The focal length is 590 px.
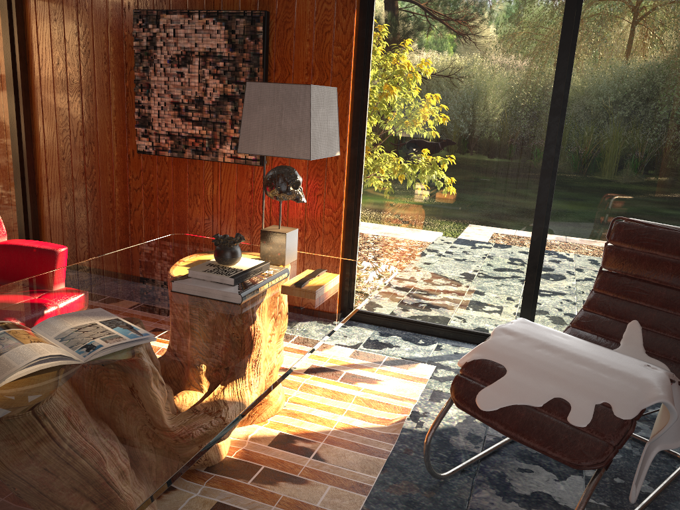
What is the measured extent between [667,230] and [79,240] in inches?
145

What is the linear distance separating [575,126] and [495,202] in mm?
551

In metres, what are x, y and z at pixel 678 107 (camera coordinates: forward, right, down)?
(2.85, 1.64, -0.71)

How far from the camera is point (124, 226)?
4.05 metres

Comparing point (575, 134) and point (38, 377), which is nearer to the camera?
point (38, 377)

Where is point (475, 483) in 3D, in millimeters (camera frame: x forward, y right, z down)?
(2142, 494, 832)

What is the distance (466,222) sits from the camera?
3.29 m

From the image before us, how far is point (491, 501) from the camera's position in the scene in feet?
6.74

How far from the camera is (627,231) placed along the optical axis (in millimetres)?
2604

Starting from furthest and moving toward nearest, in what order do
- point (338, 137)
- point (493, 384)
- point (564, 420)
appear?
point (338, 137)
point (493, 384)
point (564, 420)

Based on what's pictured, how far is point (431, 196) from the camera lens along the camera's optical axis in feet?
10.9

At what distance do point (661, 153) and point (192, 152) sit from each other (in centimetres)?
261

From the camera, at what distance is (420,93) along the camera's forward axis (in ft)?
10.6

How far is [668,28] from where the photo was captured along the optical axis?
2796mm

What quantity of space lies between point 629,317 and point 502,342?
0.75 meters

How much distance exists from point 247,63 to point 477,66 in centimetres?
129

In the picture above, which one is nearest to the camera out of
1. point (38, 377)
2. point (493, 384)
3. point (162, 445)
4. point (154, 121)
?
point (162, 445)

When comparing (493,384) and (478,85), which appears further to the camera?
(478,85)

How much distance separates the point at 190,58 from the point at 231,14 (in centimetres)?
37

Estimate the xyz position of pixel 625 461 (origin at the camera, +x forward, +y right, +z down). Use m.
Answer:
(2.34, 1.14, 0.82)

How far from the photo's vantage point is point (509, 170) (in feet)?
10.3

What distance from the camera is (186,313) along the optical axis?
6.14ft
